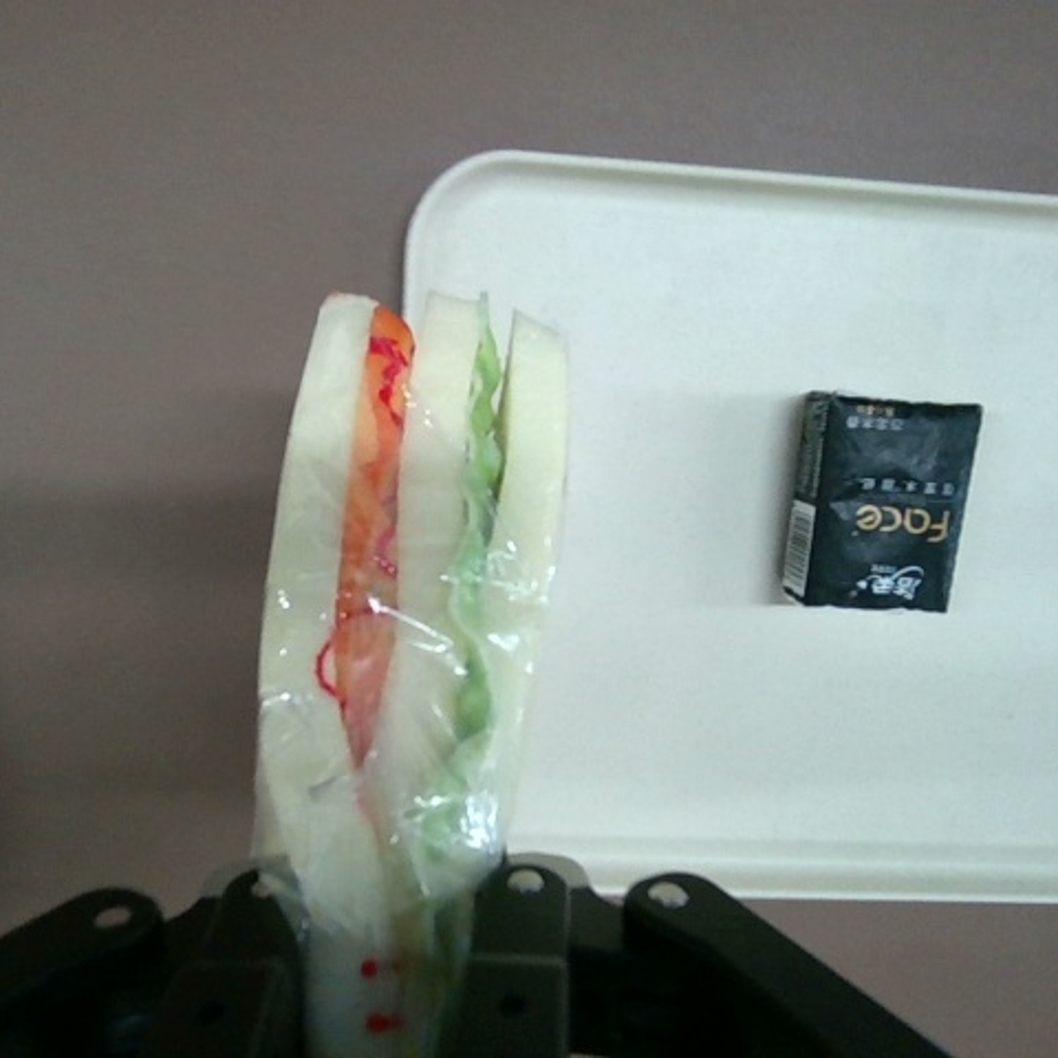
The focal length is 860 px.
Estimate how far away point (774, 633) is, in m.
0.32
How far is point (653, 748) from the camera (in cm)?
32.8
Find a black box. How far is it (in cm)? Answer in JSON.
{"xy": [878, 501], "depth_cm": 28.9}
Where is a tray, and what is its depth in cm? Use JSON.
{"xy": [1037, 285], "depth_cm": 30.6}
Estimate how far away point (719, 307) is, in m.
0.30
